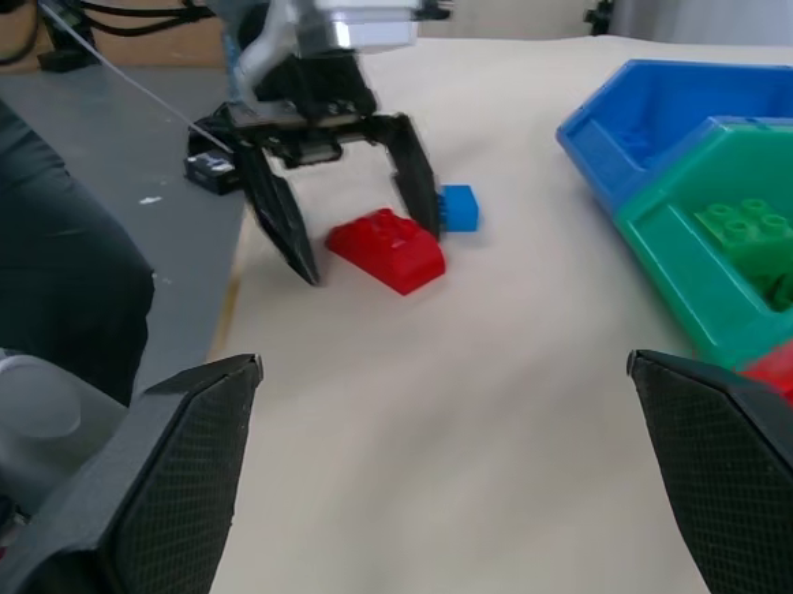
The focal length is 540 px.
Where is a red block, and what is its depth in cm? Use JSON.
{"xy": [385, 245], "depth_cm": 26.2}
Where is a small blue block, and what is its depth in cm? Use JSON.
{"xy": [459, 198], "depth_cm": 31.1}
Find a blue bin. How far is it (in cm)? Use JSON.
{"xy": [650, 115], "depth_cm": 35.7}
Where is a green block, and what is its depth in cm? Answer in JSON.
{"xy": [747, 232], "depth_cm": 22.4}
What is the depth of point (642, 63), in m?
0.338
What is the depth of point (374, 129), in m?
0.291
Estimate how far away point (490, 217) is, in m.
0.327
